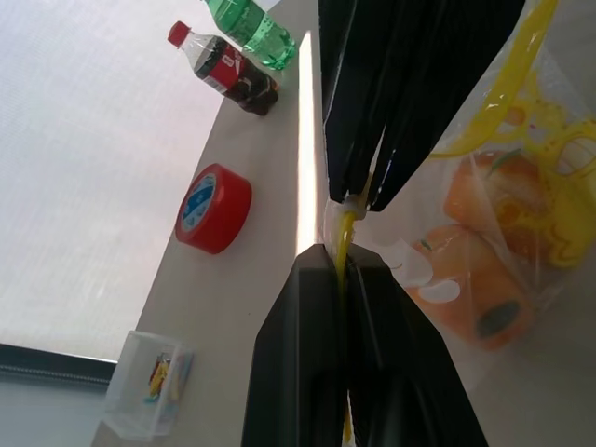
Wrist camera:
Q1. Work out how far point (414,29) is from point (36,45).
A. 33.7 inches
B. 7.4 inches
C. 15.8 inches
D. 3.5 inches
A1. A

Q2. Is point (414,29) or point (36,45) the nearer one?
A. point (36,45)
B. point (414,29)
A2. B

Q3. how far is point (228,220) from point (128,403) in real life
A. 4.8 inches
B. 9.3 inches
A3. B

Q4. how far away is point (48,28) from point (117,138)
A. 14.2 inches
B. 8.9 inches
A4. B

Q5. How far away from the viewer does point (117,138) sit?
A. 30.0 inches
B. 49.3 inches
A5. A

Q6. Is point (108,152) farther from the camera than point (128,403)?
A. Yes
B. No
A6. A

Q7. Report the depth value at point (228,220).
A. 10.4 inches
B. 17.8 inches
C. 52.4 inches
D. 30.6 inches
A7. B

